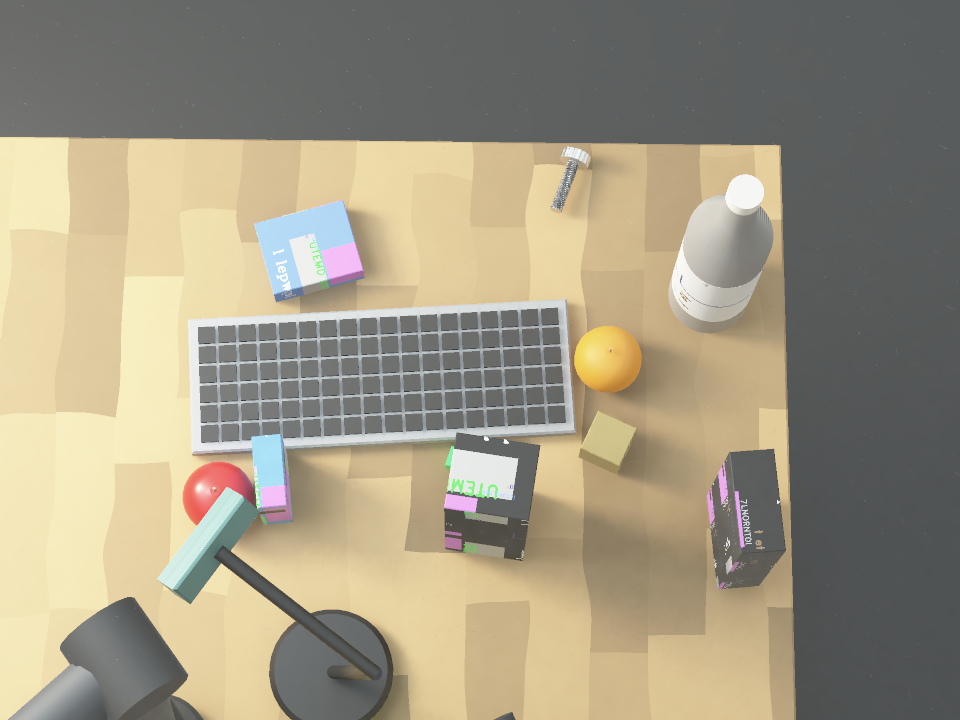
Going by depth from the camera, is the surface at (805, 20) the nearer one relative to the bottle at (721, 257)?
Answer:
no
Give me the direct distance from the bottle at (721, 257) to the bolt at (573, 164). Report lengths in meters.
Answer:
0.27 m
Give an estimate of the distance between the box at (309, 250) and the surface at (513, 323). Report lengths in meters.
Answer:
0.20 m
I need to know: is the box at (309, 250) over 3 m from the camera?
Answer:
no
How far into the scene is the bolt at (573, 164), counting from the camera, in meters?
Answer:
2.23 m
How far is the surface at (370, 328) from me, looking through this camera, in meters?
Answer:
2.19 m
